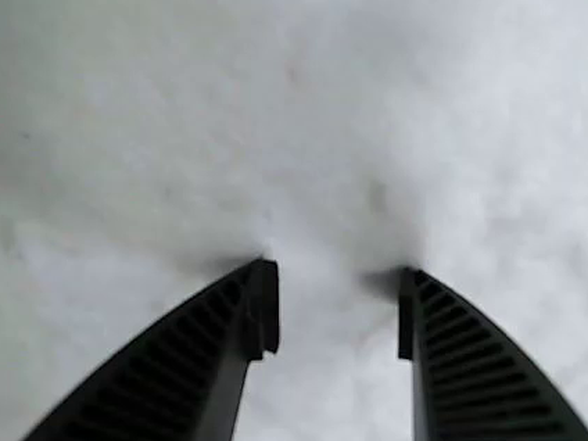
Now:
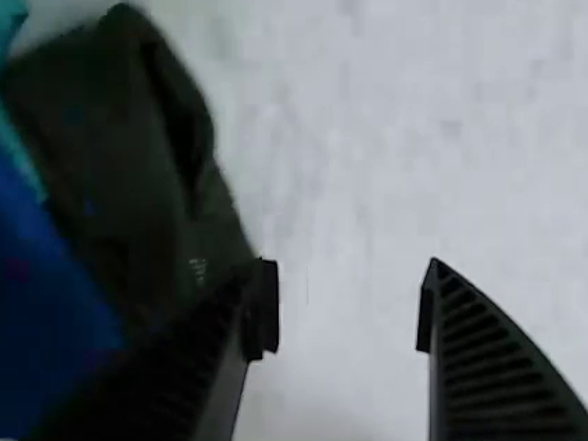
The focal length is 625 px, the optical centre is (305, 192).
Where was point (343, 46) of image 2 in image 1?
out of view
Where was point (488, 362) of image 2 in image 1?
on the gripper
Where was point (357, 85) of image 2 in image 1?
out of view
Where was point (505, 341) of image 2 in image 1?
on the gripper
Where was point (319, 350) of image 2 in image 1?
out of view
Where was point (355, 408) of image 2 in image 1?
out of view
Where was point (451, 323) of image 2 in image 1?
on the gripper
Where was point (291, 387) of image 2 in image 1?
out of view
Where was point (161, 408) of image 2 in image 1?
on the gripper
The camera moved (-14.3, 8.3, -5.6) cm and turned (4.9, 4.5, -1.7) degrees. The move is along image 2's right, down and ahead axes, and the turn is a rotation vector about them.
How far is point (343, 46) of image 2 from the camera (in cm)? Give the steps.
In image 1: out of view, so can't triangulate
Estimated depth: about 17.4 cm
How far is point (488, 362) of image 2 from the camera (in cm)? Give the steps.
In image 1: it moves with the camera, so can't triangulate
Estimated depth: about 9.9 cm
